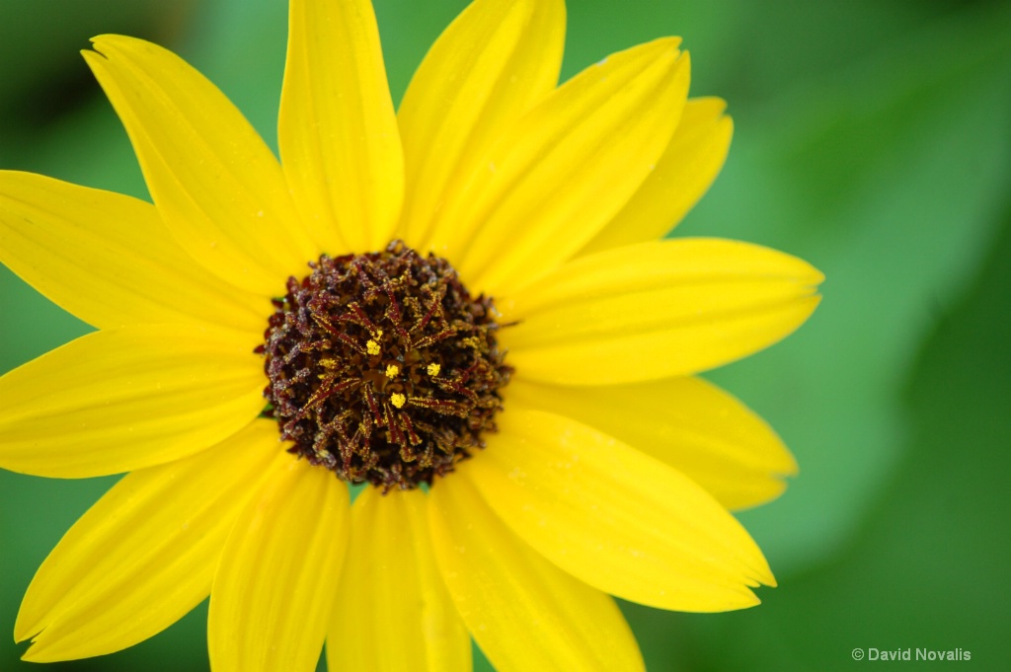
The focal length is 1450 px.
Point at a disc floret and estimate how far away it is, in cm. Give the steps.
Position in the image: (383, 366)
Edge pixels: (274, 301), (493, 430)
Span in the image = sqrt((493 - 274)^2 + (430 - 301)^2) = 254 px
Actual span: about 1.8 cm
Depth = focal length * actual span / span in the image = 1450 * 1.8 / 254 = 10.3 cm
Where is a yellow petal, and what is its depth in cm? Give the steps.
Position in the image: (658, 311)
Edge pixels: (503, 338), (821, 278)
Span in the image = sqrt((821 - 503)^2 + (338 - 278)^2) = 324 px
Actual span: about 2.2 cm
Depth = focal length * actual span / span in the image = 1450 * 2.2 / 324 = 9.8 cm
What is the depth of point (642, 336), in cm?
10.0
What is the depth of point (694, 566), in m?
0.097
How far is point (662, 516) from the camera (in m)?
0.098
